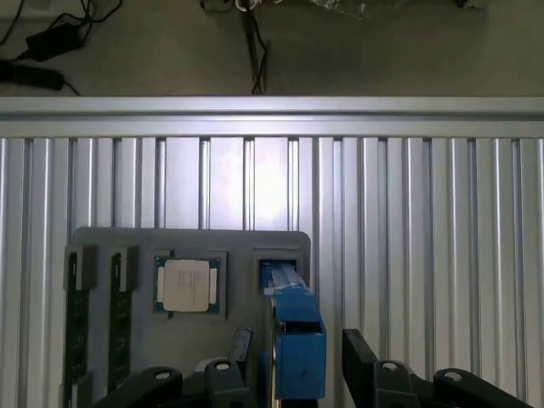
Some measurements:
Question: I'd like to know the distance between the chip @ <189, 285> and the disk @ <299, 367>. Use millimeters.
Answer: A string stretched from the chip @ <189, 285> to the disk @ <299, 367> would measure 158 mm.

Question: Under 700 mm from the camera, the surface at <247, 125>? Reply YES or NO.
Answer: YES

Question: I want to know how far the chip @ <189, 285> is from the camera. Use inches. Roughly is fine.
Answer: The depth of the chip @ <189, 285> is 11 in.

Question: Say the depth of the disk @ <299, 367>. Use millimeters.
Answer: The disk @ <299, 367> sits 131 mm from the camera.

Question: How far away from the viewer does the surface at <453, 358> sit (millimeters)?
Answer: The depth of the surface at <453, 358> is 289 mm.

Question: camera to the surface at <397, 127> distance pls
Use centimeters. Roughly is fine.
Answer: Relative to the camera, the surface at <397, 127> sits at a depth of 30 cm.

